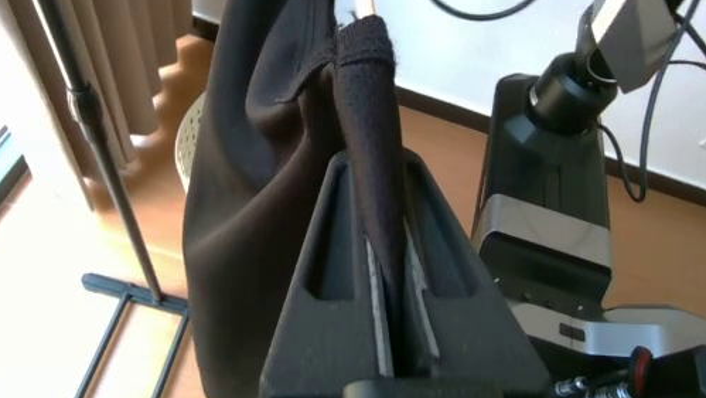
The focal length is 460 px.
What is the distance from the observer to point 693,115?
5.151 feet

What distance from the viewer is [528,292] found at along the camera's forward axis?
503 mm

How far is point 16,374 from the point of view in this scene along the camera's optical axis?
3.494 feet

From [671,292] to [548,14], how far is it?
1.06 m

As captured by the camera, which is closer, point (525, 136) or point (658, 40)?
point (658, 40)

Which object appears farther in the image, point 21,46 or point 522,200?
point 21,46

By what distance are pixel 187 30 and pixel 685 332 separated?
169.5 cm

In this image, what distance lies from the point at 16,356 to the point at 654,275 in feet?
6.45

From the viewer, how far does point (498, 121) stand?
61.0 centimetres

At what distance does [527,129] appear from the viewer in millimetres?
588

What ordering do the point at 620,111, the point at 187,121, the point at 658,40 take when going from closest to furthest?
1. the point at 658,40
2. the point at 187,121
3. the point at 620,111

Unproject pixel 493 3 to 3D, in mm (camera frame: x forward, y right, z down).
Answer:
(1395, 429, -600)

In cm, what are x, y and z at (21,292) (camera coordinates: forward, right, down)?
(115.4, -84.9, 24.0)

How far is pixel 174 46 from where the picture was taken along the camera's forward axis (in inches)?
59.71

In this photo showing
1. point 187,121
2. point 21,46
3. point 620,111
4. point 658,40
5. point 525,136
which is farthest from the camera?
point 620,111

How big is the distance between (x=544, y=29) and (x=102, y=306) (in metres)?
1.51

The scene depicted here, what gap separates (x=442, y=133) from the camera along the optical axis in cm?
177.2

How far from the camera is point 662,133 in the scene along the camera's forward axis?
166.2cm

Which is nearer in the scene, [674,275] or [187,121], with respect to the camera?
[187,121]

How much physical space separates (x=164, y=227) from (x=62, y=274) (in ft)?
0.92

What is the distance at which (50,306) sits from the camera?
3.778 feet

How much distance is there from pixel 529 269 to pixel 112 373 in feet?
3.43

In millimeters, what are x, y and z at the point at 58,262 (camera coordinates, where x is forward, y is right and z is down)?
(1212, -791, 171)
